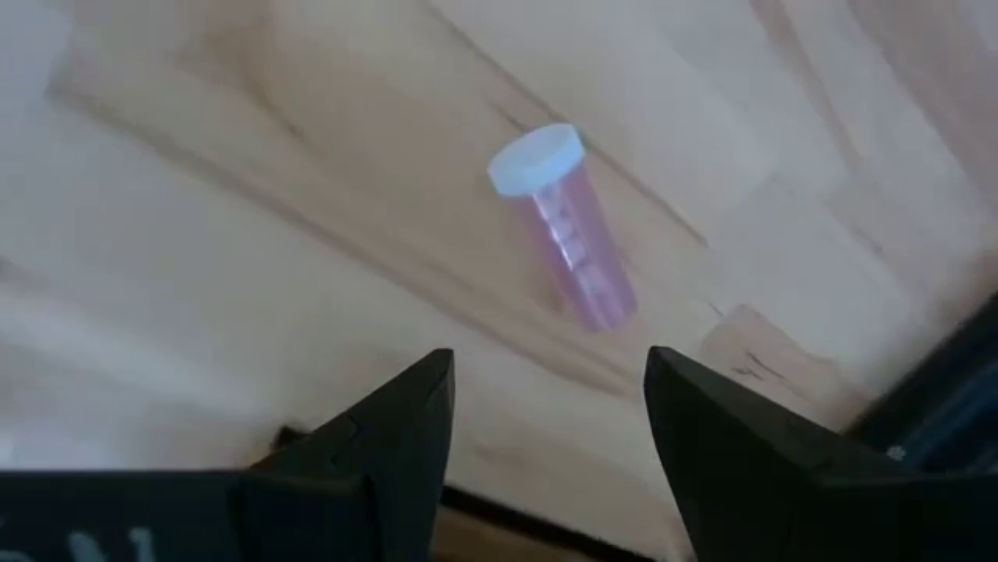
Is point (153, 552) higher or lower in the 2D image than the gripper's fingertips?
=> lower
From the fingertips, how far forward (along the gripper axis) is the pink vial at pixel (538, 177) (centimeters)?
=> 5.8 cm
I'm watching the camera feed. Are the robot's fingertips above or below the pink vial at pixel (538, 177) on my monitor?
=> below
